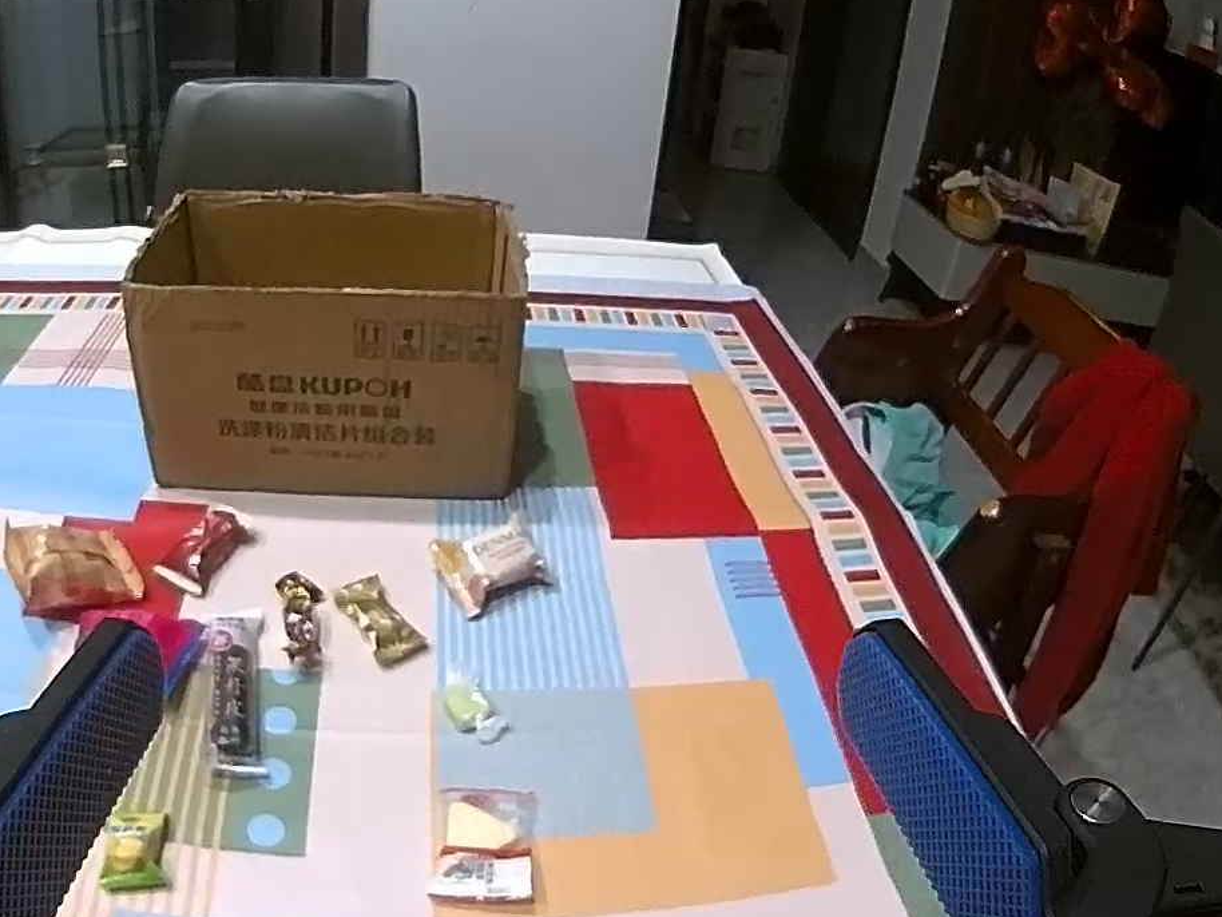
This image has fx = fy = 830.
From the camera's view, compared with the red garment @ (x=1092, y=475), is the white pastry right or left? left
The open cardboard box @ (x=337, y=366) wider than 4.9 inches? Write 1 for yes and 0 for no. 1
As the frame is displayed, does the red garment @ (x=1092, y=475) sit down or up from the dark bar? up
